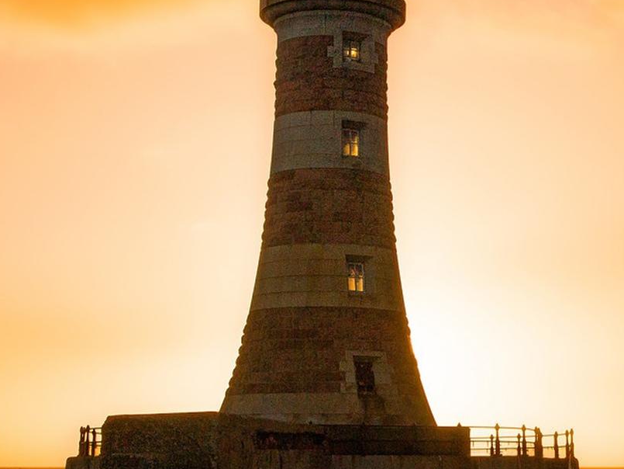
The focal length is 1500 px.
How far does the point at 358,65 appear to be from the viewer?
4637 centimetres

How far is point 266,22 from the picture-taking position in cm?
4805

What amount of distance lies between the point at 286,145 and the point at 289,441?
963 cm

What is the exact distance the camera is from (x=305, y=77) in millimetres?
46238

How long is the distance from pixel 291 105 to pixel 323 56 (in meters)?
1.79

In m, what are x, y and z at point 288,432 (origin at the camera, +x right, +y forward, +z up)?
(-0.62, 41.67, -5.46)

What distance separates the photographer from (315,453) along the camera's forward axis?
42.6 meters

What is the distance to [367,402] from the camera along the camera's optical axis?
45173 millimetres

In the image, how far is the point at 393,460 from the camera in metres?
43.5

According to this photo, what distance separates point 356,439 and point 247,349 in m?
4.87

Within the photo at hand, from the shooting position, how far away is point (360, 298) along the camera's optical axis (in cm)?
4563

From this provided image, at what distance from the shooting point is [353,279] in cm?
4563

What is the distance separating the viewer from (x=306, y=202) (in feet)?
150

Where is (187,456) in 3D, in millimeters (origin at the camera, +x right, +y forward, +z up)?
(-2659, 33318, -4851)

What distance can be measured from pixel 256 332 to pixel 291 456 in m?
7.10

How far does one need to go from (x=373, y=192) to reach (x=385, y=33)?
16.8 feet

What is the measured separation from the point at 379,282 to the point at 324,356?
112 inches

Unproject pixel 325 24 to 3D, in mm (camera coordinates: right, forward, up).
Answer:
(475, 46271, 6349)
